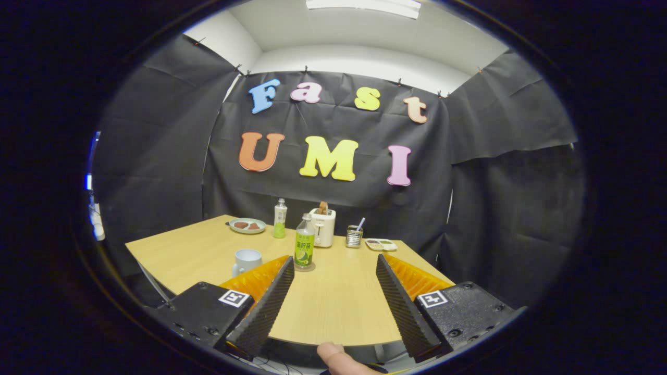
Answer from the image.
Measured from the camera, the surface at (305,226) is 0.52 metres away.
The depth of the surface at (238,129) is 1.00 metres.
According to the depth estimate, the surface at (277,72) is 1.04 metres from the camera.
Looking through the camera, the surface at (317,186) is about 1.04 metres away.
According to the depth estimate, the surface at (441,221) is 1.01 metres from the camera.
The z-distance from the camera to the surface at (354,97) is 1.07 metres.
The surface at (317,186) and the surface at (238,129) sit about 0.78 metres from each other.
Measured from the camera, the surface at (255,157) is 1.02 metres away.
